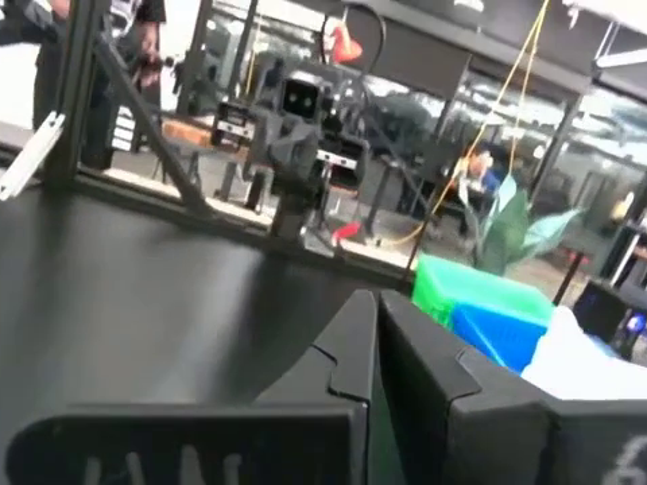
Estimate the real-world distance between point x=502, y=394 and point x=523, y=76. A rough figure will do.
4474 millimeters

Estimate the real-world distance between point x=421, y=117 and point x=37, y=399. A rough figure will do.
4067 millimeters

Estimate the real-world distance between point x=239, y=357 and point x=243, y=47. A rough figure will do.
3092 millimeters

